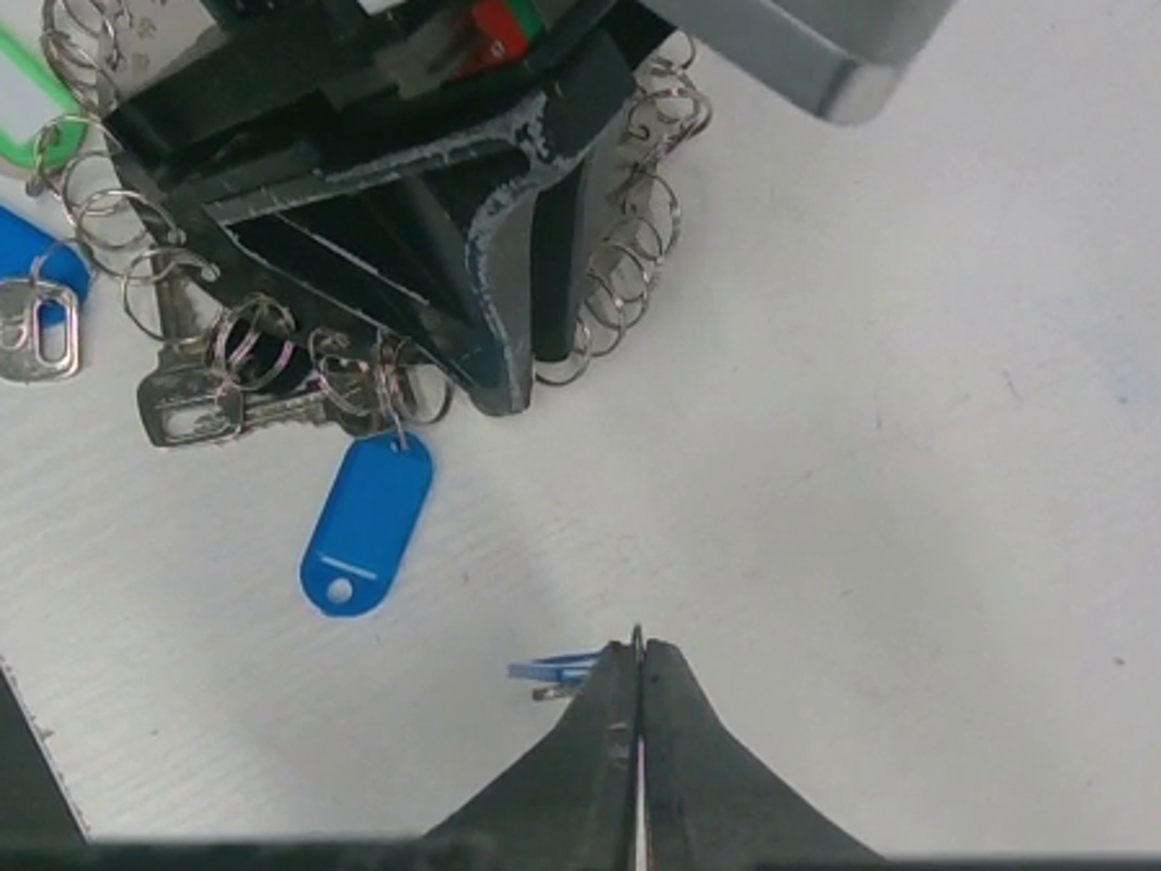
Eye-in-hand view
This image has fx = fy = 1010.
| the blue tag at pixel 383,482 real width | 0.8 inches. |
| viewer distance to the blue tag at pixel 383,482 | 9.7 inches. |
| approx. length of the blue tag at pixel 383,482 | 1.8 inches. |
